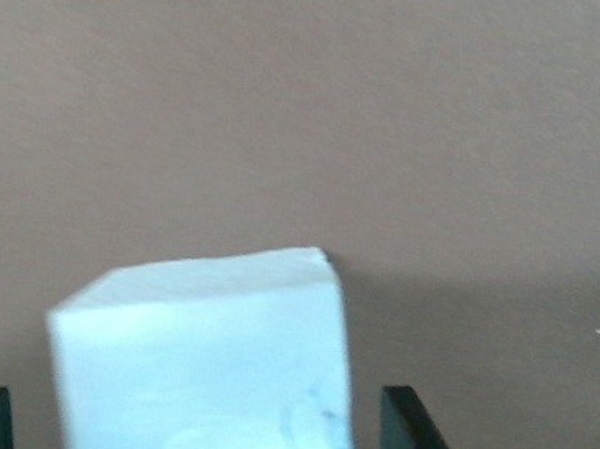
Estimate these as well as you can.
Depth to the point at <599, 370>, please.
About 19.5 cm
What is the distance between the camera and the point at <130, 185>?
About 18.0 cm
How far from the camera would you say the point at <546, 367> is?
About 19.3 cm
Calculate the distance from the point at <599, 370> to the point at <115, 33>.
About 16.9 cm
Tell me how far into the scene the point at <35, 244> sits, measured from the camera.
About 17.9 cm
Find the distance between the point at <35, 244> and the point at <138, 375>.
About 5.4 cm
distance camera the point at <176, 33>
About 17.7 cm
Where along the depth axis is the point at <115, 33>, counting from the camera?
About 17.6 cm
